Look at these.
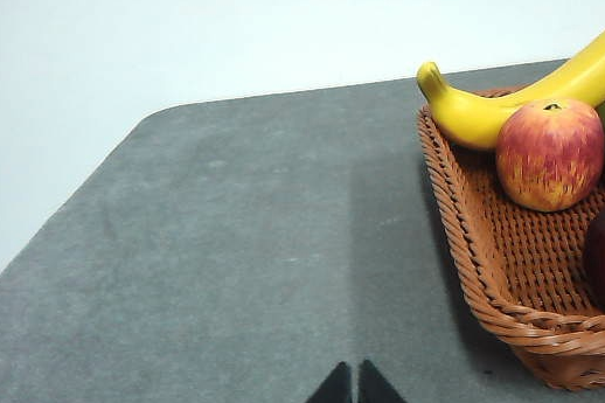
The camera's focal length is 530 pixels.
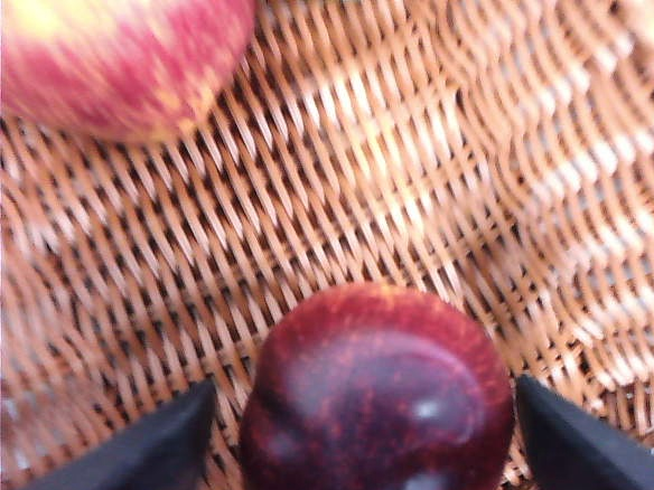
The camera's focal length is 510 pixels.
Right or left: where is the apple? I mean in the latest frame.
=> left
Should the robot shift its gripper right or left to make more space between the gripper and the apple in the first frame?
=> left
